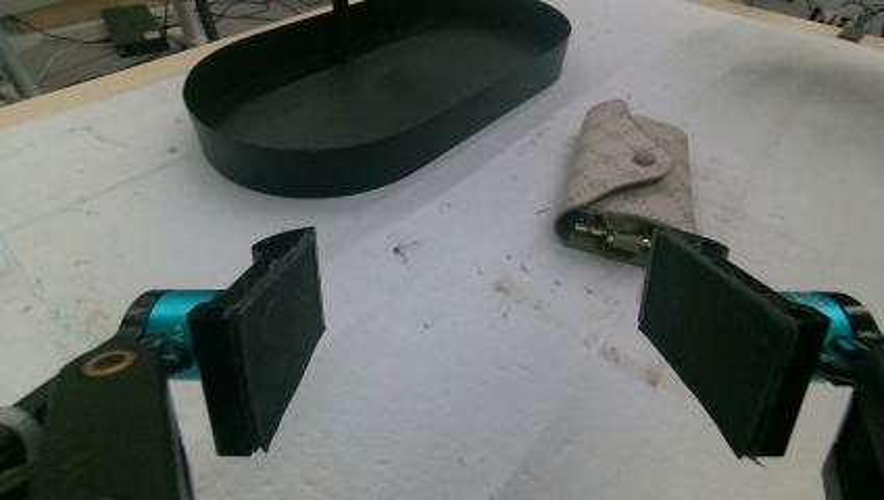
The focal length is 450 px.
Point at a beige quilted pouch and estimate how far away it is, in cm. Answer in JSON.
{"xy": [628, 196], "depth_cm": 20.8}
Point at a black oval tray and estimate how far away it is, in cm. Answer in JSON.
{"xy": [338, 98], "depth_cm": 30.9}
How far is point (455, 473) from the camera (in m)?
0.15
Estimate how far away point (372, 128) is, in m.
0.29
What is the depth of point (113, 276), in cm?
19.6
